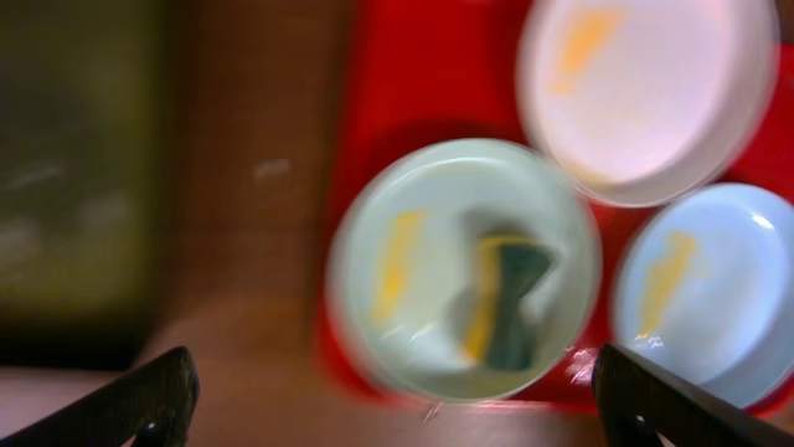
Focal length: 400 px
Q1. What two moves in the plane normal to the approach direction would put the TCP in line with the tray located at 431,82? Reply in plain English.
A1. The offset is 24 mm right and 37 mm up.

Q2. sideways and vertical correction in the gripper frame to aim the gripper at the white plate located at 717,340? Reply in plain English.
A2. In the gripper's own frame, pointing the fingers straight at the white plate located at 717,340 calls for a shift of 277 mm right and 170 mm down.

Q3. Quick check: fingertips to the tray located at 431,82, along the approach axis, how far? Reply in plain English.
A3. Roughly 227 mm.

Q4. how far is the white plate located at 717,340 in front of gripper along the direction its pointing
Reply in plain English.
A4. Something like 196 mm.

